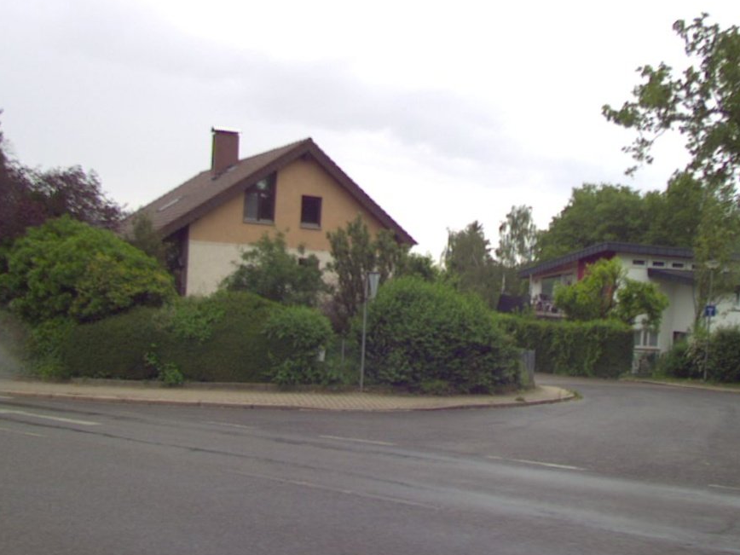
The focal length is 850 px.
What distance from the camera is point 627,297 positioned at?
36000 mm

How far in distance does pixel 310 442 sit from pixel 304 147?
24.2 meters

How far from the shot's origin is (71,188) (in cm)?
3061

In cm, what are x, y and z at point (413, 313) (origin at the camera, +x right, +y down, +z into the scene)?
(114, 91, 2166)

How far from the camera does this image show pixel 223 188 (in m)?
36.4

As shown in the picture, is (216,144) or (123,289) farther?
(216,144)

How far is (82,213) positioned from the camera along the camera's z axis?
29645mm

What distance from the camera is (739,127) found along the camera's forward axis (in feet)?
61.4

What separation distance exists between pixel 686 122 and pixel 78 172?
2176 centimetres

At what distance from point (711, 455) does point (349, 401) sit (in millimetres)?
9916

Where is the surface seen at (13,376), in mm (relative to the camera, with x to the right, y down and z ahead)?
(-10214, 2778, 24660)

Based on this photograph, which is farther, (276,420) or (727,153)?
(727,153)

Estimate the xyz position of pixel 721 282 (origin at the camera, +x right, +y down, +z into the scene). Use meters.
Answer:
(15.58, 0.24, 37.21)

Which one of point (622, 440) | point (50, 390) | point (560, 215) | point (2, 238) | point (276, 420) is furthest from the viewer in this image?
point (560, 215)

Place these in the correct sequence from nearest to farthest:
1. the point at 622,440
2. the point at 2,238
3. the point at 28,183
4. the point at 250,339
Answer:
the point at 622,440 → the point at 250,339 → the point at 2,238 → the point at 28,183

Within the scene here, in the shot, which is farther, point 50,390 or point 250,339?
point 50,390

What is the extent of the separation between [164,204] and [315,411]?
97.8 ft

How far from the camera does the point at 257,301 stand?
861 inches

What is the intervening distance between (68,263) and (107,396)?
4.88 meters

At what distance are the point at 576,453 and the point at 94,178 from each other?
77.5 feet

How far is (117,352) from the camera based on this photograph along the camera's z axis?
22070 millimetres

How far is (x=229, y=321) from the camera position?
2139 cm

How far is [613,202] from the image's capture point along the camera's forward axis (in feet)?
208
